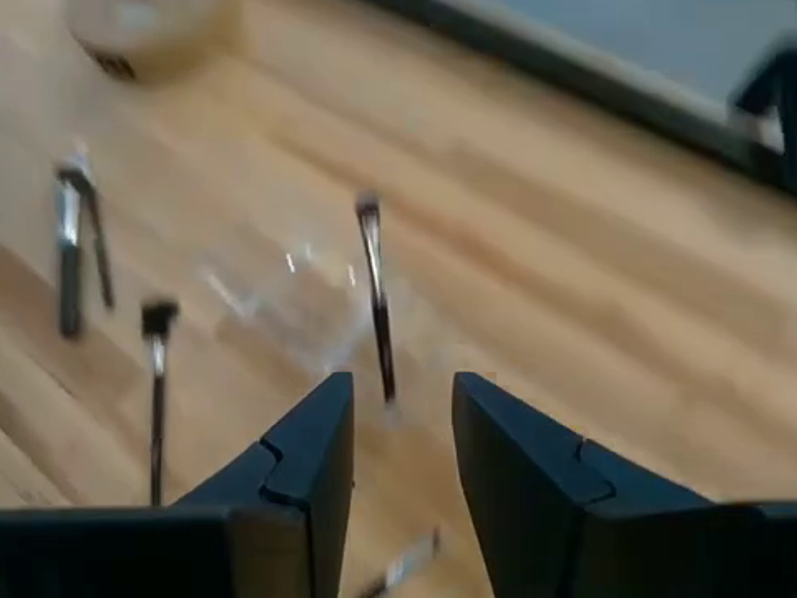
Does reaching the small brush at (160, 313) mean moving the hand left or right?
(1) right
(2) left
2

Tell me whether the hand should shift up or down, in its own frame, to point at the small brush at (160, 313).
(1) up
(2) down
2

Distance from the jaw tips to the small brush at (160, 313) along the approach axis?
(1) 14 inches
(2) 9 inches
2

